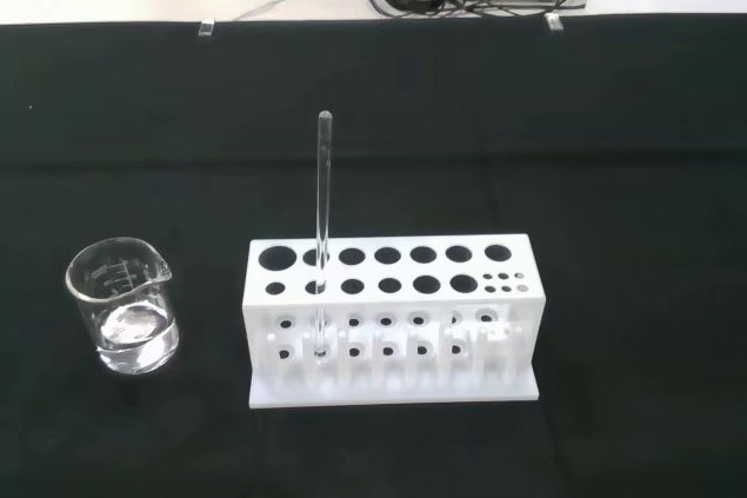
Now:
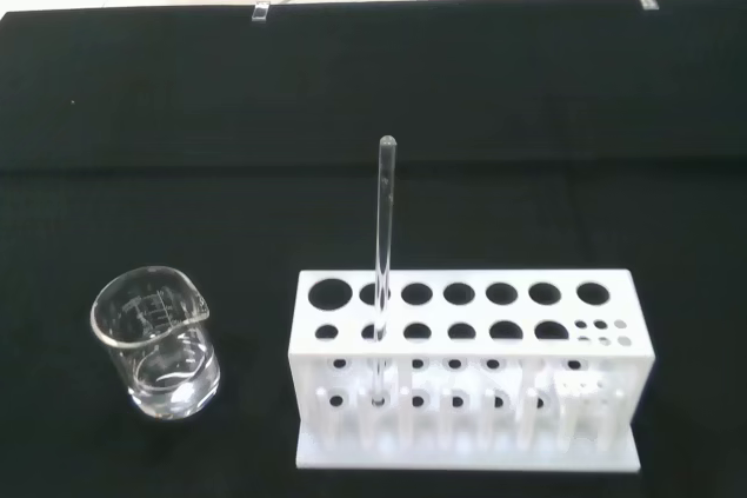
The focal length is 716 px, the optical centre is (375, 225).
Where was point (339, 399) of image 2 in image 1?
[286, 353]
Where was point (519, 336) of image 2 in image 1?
[437, 286]
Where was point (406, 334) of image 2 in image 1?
[343, 288]
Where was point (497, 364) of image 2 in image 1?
[421, 321]
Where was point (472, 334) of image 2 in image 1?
[398, 286]
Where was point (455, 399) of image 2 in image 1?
[386, 349]
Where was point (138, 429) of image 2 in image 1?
[105, 381]
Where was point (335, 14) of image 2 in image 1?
[277, 30]
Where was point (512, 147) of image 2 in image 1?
[435, 145]
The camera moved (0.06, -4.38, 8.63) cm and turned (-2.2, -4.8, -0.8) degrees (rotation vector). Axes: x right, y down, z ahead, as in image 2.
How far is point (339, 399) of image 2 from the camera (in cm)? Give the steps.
In image 1: (286, 353)
Lens distortion: small
With the camera's turn undone = (286, 353) rotated by (2.2, 4.8, 0.8) degrees = (345, 323)
Shift in y = 323 − 399 = -76 px
Pixels from centre = 323 − 225 = 98 px
Depth = (focal length × move down − pixels from centre × move ahead) ÷ shift = (716 × (-4.38) − 98 × 8.63) ÷ (-76) = (-3136.08 − 845.74) ÷ (-76) = -3981.82 ÷ (-76) = 52.4 cm
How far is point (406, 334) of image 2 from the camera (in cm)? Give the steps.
In image 1: (343, 288)
Lens distortion: small
With the camera's turn undone = (343, 288) rotated by (2.2, 4.8, 0.8) degrees = (402, 260)
Shift in y = 260 − 334 = -74 px
Pixels from centre = 260 − 225 = 35 px
Depth = (focal length × move down − pixels from centre × move ahead) ÷ shift = (716 × (-4.38) − 35 × 8.63) ÷ (-74) = (-3136.08 − 302.05) ÷ (-74) = -3438.13 ÷ (-74) = 46.5 cm
